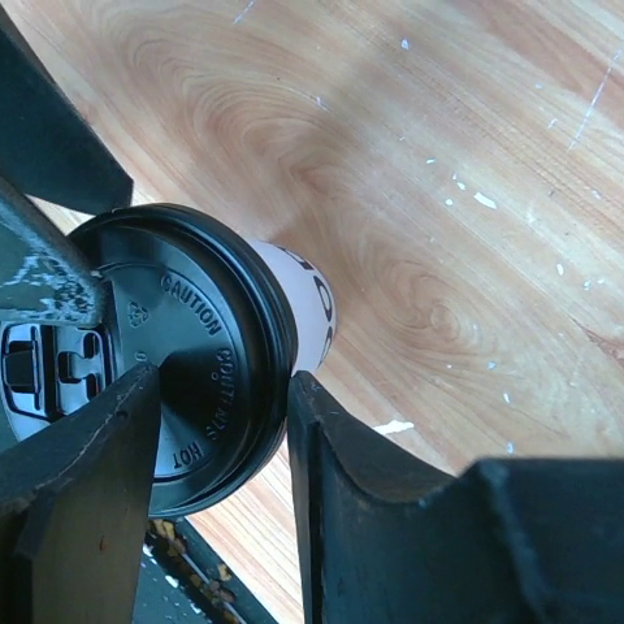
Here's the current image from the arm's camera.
Operator: Distance between end-effector fingertips and the black lid @ 199,317? A rough figure will do.
Robot: That's about 2 cm.
